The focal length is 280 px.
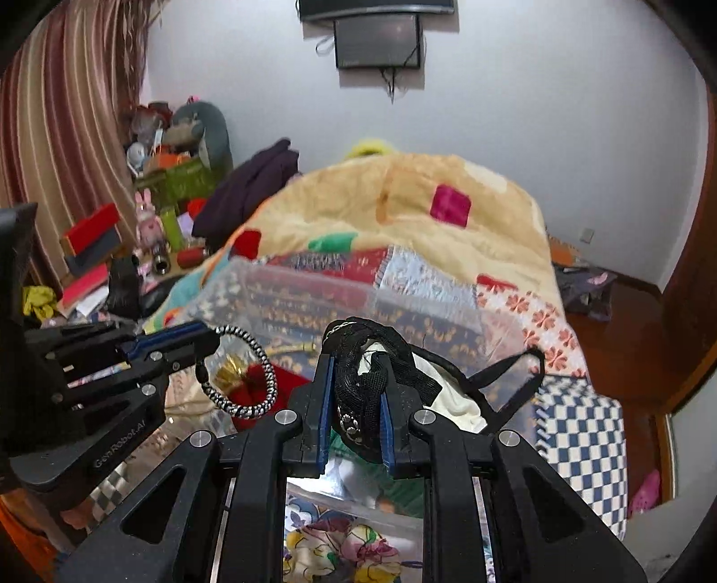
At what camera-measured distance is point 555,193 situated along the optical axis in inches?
42.60

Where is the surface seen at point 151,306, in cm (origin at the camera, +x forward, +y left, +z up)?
(58.7, 51.6, -2.3)

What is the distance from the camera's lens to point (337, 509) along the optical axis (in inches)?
3.90

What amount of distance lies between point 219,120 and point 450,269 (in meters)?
1.622

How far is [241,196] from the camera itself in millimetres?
705

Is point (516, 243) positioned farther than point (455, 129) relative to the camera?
No

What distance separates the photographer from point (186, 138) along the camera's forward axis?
4.116 feet

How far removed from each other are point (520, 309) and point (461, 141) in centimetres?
109.9

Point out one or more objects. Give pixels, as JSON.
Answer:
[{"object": "thin black strap", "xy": [516, 372]}, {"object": "white cloth", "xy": [451, 398]}]

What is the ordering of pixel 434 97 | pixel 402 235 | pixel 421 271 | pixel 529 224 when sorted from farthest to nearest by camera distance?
pixel 434 97 > pixel 529 224 > pixel 402 235 > pixel 421 271

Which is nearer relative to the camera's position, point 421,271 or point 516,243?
point 421,271

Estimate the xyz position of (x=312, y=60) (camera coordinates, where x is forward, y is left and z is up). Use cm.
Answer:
(101.7, 19.2, 120.7)

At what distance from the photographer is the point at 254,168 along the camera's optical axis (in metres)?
0.757

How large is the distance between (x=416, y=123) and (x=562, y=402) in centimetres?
133.1

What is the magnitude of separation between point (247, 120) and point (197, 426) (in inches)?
66.81

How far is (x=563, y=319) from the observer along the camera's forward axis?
36.5 cm

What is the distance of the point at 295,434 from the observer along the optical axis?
0.074m

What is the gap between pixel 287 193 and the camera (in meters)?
0.687
